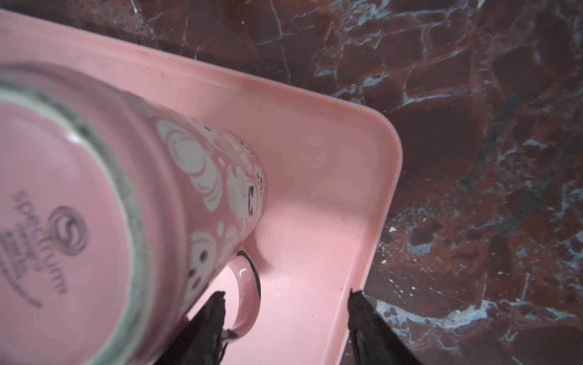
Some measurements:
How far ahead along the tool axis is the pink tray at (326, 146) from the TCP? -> Around 8.8 centimetres
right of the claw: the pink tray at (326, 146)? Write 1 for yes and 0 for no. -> 1
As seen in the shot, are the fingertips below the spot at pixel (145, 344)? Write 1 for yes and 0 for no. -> 0
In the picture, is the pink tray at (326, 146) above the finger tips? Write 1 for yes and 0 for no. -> 1
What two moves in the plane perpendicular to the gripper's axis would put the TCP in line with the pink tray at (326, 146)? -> 3.0 centimetres to the right, 4.2 centimetres up
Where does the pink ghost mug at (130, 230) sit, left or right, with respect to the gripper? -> Left
